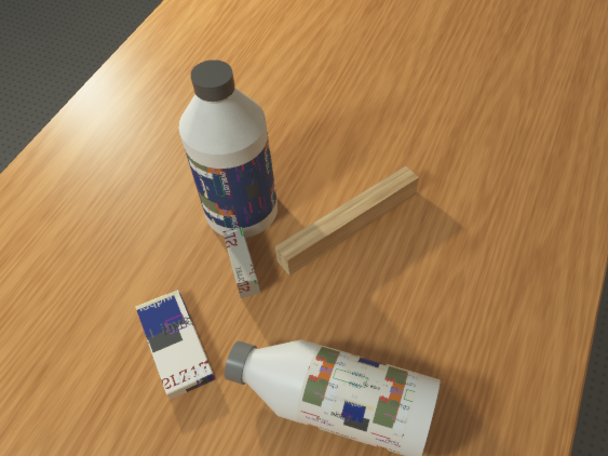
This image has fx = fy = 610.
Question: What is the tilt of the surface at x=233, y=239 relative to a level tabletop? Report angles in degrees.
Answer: approx. 0 degrees

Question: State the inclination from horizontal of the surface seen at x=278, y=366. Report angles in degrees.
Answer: approx. 29 degrees

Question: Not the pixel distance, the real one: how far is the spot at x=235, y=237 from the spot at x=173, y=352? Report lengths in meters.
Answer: approx. 0.11 meters

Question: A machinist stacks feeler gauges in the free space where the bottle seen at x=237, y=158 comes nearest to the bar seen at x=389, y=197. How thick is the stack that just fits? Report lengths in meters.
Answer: approx. 0.04 meters

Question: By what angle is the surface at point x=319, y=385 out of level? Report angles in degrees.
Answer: approx. 19 degrees

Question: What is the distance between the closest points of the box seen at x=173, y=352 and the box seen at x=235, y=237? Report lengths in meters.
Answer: approx. 0.04 meters

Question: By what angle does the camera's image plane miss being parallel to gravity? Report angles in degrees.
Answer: approx. 54 degrees

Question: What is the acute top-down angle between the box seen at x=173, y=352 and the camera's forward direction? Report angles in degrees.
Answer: approx. 21 degrees

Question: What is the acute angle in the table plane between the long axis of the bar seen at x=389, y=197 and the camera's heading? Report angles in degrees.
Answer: approx. 58 degrees

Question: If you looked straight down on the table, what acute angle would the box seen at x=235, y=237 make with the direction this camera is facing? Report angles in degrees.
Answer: approx. 12 degrees

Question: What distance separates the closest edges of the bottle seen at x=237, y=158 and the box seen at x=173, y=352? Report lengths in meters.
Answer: approx. 0.07 meters

